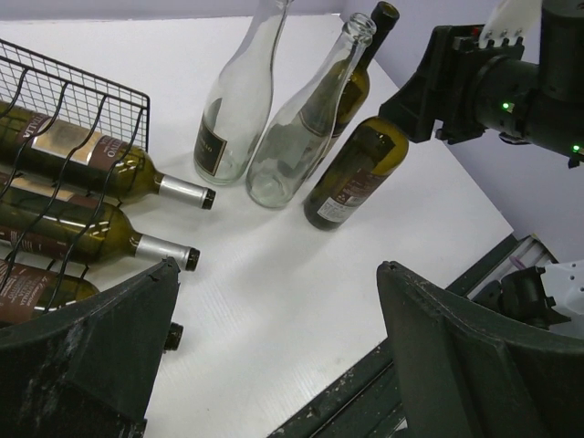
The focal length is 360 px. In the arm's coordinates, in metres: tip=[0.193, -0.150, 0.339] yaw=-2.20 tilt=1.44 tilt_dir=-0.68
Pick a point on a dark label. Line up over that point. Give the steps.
Dark label: pixel (27, 282)
Where the gripper would land: (181, 378)
Gap right in the picture ≈ -0.158 m
Gap up in the picture ≈ 0.062 m
Picture right, in the arm's axes = (cos(yaw), sin(yaw)) = (cos(-2.20), sin(-2.20)) = (-0.589, -0.808)
Picture up, in the arm's axes = (-sin(yaw), cos(yaw)) = (0.808, -0.589)
Move = gap right × picture right + gap up × picture up = -0.158 × (-0.589, -0.808) + 0.062 × (0.808, -0.589) = (0.143, 0.091) m
New position = tip + move = (0.193, -0.150) + (0.143, 0.091) = (0.336, -0.059) m
Length of the move = √(0.143² + 0.091²) = 0.169 m
Lined up before the move (within 0.02 m)? 0.169 ≥ 0.02, so no
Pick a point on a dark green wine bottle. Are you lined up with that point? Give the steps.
Dark green wine bottle: pixel (374, 151)
Where the gripper would land: (181, 378)
Gap right in the picture ≈ 0.166 m
Gap up in the picture ≈ 0.239 m
Picture right, in the arm's axes = (cos(yaw), sin(yaw)) = (cos(-2.20), sin(-2.20)) = (-0.589, -0.808)
Picture up, in the arm's axes = (-sin(yaw), cos(yaw)) = (0.808, -0.589)
Move = gap right × picture right + gap up × picture up = 0.166 × (-0.589, -0.808) + 0.239 × (0.808, -0.589) = (0.095, -0.275) m
New position = tip + move = (0.193, -0.150) + (0.095, -0.275) = (0.288, -0.425) m
Length of the move = √(0.095² + (-0.275)²) = 0.291 m
Lined up (within 0.02 m)? 0.291 ≥ 0.02, so no
